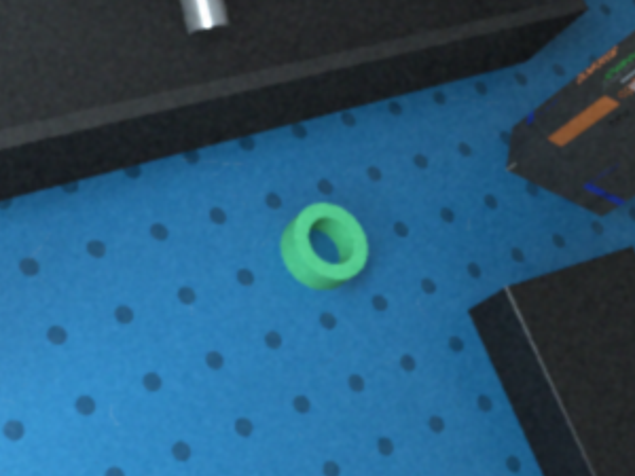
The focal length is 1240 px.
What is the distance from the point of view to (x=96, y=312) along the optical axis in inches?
27.19

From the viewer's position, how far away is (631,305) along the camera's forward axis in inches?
32.51

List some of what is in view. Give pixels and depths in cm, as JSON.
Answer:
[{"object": "box", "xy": [600, 386], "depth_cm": 78.4}]

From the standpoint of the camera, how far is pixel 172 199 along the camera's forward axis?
29.27 inches

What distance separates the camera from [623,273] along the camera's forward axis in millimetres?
834

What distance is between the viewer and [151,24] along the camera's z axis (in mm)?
785

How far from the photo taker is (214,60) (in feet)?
2.615
